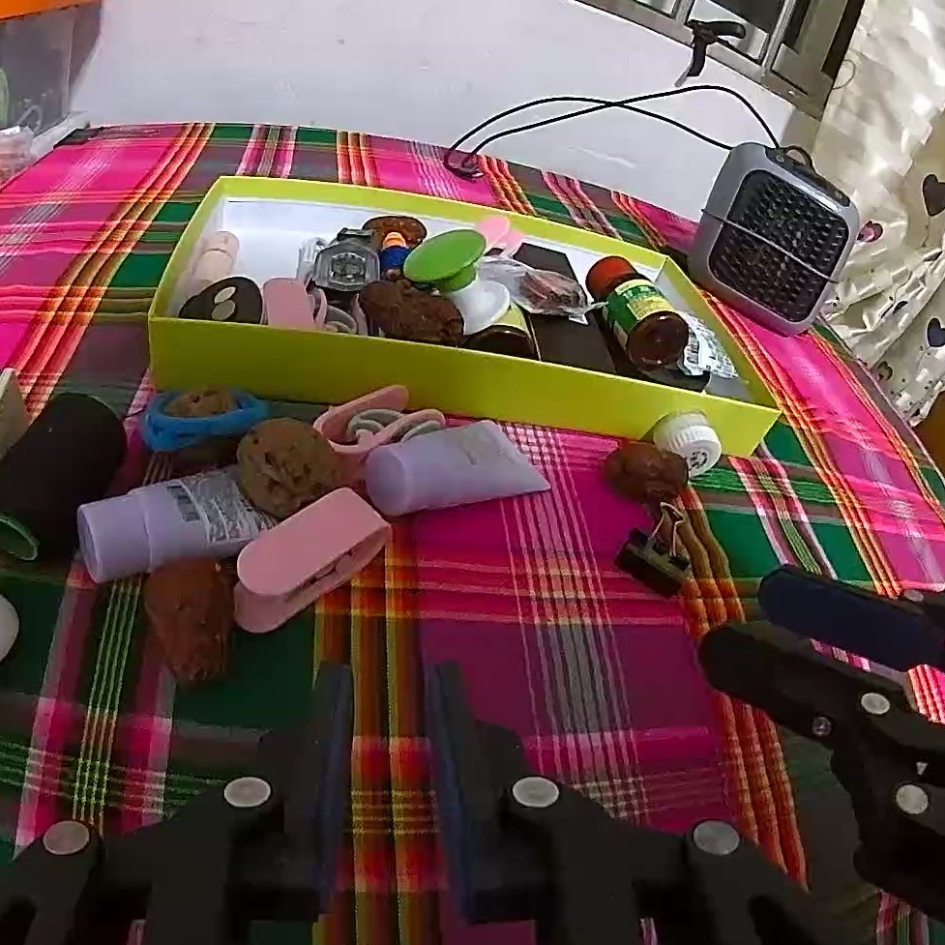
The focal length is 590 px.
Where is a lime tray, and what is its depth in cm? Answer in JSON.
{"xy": [455, 389], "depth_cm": 22.1}
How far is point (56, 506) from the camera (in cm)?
14.6
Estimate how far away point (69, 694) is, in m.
0.140
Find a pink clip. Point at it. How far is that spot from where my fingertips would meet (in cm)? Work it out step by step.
Where the fingertips would meet: at (390, 675), depth ~ 13.1 cm
Pink clip: at (310, 557), depth ~ 15.4 cm
Forward = object depth - fingertip depth = 15.4 - 13.1 = 2.3 cm
Right of the fingertips ~ -2.1 cm
Down from the fingertips ~ -2.5 cm
Total distance = sqrt(forward**2 + right**2 + down**2) = sqrt(2.3**2 + (-2.1)**2 + (-2.5)**2) = 4.0 cm
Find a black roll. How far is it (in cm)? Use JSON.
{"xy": [53, 470], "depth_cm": 14.8}
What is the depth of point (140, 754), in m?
0.135
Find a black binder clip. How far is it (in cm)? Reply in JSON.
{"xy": [655, 554], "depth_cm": 20.0}
